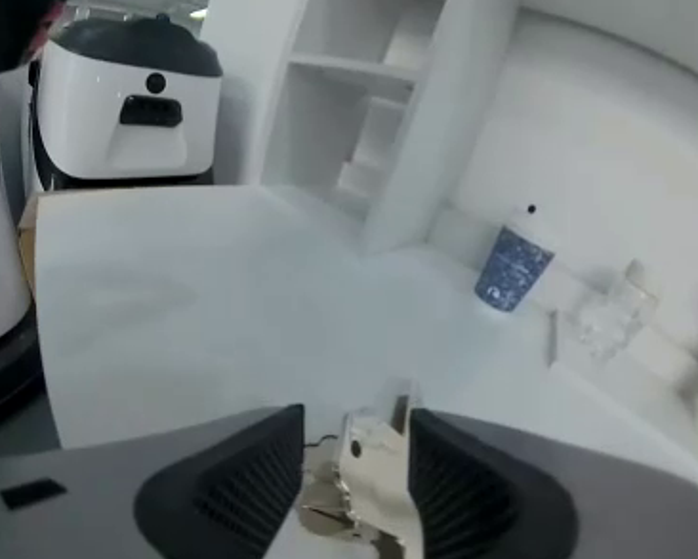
(1) What depth would a depth sensor at the camera report for point (x=317, y=58)?
A: 0.229 m
B: 0.377 m
Solution: B
(2) What distance separates point (x=567, y=226) from the camera?
A: 0.419 m
B: 0.231 m
Solution: A
(3) Is point (x=447, y=77) at less than 0.76 m from the camera?
A: Yes
B: No
Solution: A
